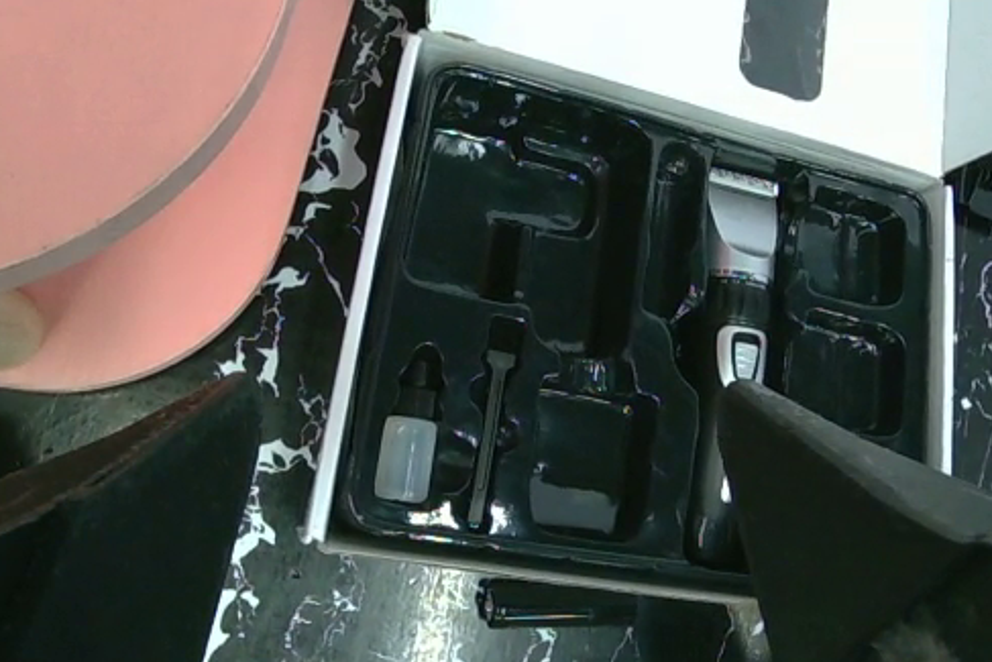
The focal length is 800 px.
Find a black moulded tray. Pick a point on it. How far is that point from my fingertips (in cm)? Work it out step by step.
Where the fingertips would meet: pixel (487, 394), depth ≈ 14.9 cm
Black moulded tray: pixel (546, 210), depth ≈ 38.3 cm
Forward = object depth − fingertip depth = 38.3 − 14.9 = 23.4 cm
Right of the fingertips ≈ 2.5 cm
Down from the fingertips ≈ -5.8 cm
Distance = √(forward² + right² + down²) = √(23.4² + 2.5² + (-5.8)²) = 24.2 cm
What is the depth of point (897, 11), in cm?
39.5
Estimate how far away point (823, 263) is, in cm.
38.6
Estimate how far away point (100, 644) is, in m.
0.090
